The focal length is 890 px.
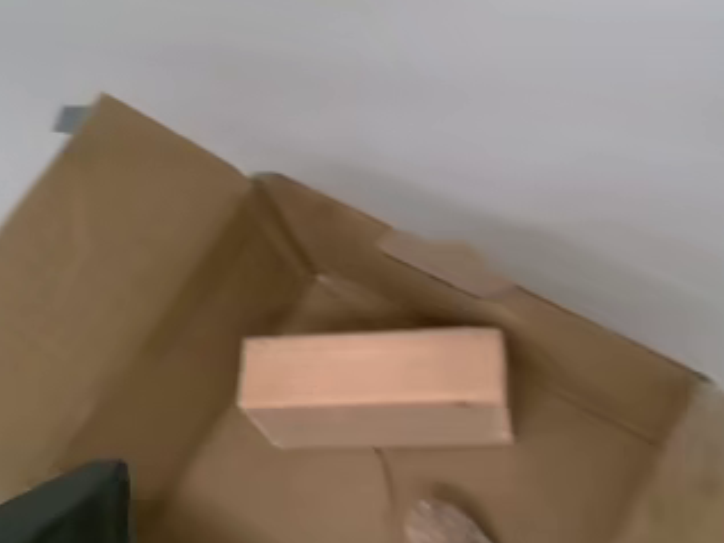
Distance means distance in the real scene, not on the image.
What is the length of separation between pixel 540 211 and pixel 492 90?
0.363 ft

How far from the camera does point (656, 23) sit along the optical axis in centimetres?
64.7

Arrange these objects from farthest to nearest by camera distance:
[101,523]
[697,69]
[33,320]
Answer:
1. [697,69]
2. [33,320]
3. [101,523]

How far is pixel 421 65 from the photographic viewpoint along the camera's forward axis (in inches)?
27.03

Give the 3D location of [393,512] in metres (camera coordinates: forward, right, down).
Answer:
(0.522, 0.019, 0.145)

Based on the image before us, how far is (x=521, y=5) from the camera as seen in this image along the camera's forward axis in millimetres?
687

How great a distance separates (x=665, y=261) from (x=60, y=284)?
1.187 ft

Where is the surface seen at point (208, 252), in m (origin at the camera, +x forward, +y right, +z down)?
(0.507, -0.086, -0.010)

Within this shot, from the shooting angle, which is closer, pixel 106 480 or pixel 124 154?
pixel 106 480

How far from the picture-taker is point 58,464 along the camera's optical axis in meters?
0.465

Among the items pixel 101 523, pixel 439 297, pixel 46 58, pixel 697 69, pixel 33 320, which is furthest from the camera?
pixel 46 58

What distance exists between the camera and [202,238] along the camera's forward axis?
0.501 metres

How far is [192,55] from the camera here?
75.4cm

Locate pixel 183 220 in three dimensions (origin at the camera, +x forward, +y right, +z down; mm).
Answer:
(493, -98, -27)

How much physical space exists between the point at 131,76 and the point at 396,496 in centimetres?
43.7

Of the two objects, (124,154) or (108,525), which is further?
(124,154)

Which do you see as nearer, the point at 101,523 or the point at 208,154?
the point at 101,523

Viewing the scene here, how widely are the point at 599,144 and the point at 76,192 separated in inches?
13.72

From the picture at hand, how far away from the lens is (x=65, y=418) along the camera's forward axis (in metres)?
0.464

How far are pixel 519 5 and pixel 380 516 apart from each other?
40.1 centimetres

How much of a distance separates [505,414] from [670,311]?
13.6cm

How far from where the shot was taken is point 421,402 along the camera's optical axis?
47.8 cm

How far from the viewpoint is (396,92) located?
0.680 metres
